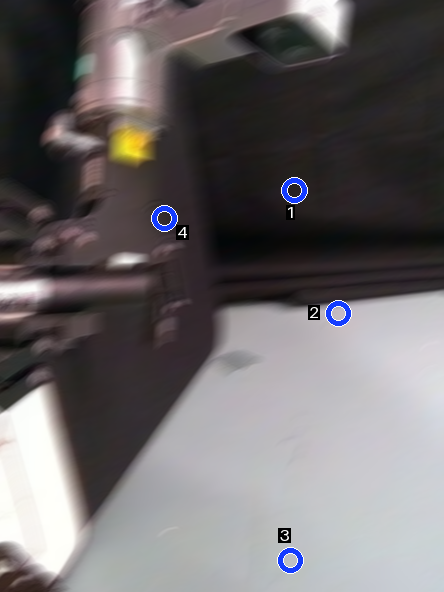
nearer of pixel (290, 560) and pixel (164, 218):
Pixel (290, 560).
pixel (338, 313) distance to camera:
88.3 cm.
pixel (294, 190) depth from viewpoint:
90.3 cm.
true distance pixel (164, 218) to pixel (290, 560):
43.1 cm.
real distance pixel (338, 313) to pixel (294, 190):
26.3 cm.
